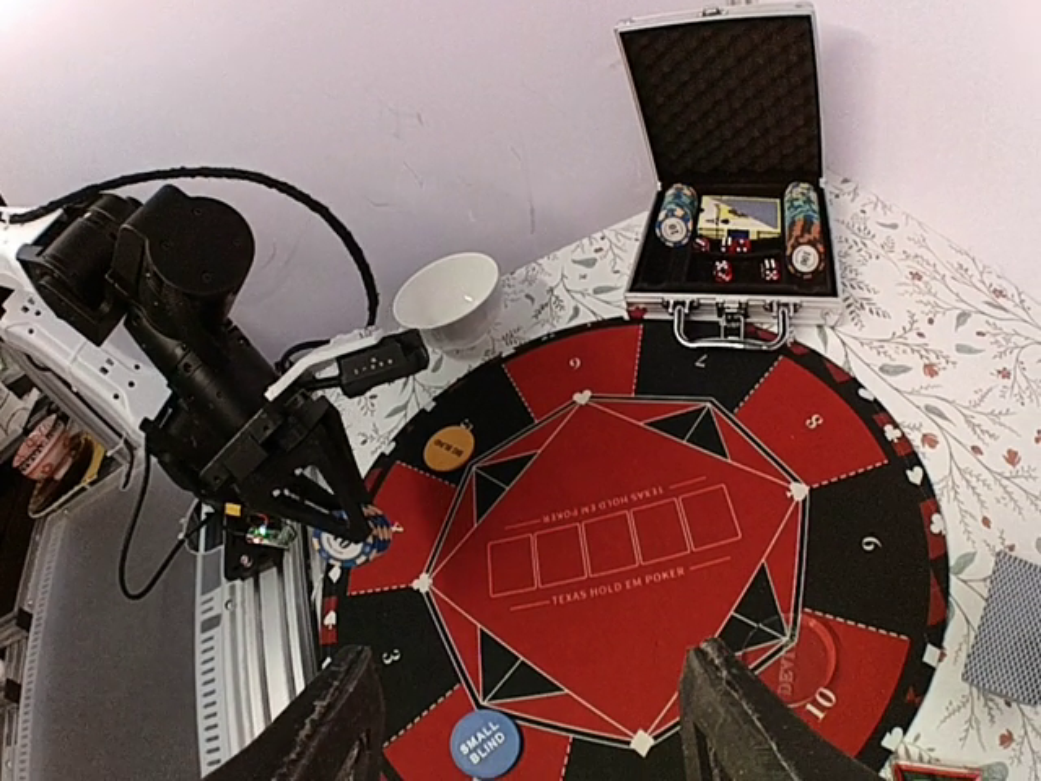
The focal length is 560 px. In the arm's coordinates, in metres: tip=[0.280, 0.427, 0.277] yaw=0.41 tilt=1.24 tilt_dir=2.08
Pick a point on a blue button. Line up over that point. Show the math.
Blue button: pixel (485, 736)
Going straight down, the gripper lands at: (661, 769)
Error right in the image ≈ -0.111 m
Error up in the image ≈ 0.032 m
Image right, in the arm's axes = (cos(yaw), sin(yaw)) = (cos(0.41), sin(0.41)) = (0.917, 0.399)
Image up, in the arm's axes = (-sin(yaw), cos(yaw)) = (-0.399, 0.917)
Move = error right × image right + error up × image up = -0.111 × (0.917, 0.399) + 0.032 × (-0.399, 0.917) = (-0.115, -0.015) m
Goal = tip + move = (0.280, 0.427) + (-0.115, -0.015) = (0.165, 0.412) m
Distance to move = √((-0.115)² + (-0.015)²) = 0.116 m
Already lined up (within 0.02 m)? 0.116 ≥ 0.02, so no
